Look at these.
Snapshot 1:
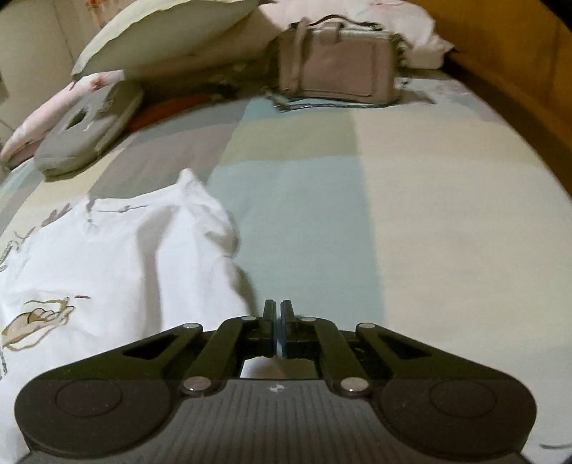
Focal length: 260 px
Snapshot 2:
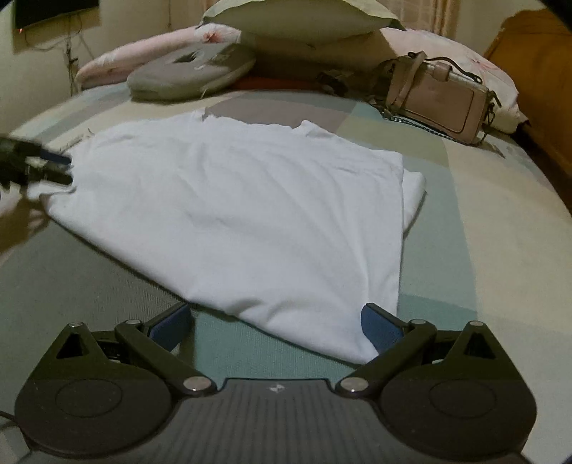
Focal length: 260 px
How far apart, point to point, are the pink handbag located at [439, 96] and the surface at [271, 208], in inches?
16.6 inches.
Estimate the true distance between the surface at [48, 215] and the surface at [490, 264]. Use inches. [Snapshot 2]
18.3 inches.
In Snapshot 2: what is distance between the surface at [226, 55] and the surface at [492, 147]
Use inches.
25.3 inches.
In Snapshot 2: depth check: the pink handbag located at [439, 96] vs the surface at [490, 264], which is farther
The pink handbag located at [439, 96].
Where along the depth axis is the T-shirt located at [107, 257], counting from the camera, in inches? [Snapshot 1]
9.4 inches.
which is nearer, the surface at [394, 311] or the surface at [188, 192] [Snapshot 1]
The surface at [394, 311].
